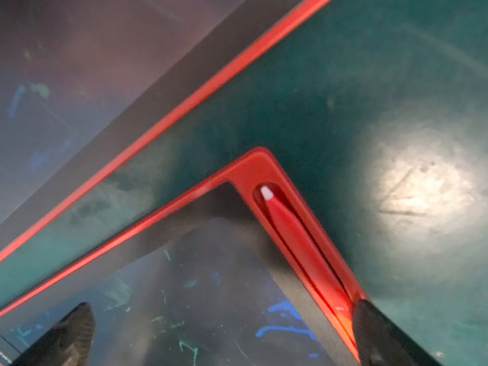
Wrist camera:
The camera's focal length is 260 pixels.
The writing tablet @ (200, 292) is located 1.7 cm from the end effector's fingertips.
